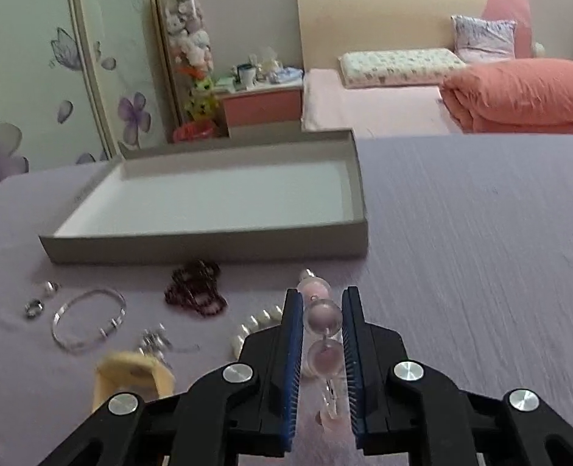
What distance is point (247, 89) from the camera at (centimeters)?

198.8 cm

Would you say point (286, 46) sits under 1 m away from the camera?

no

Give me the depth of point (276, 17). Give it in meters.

2.022 m

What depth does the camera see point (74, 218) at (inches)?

15.5 in

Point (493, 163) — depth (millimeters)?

402 mm

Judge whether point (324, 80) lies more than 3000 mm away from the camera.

no

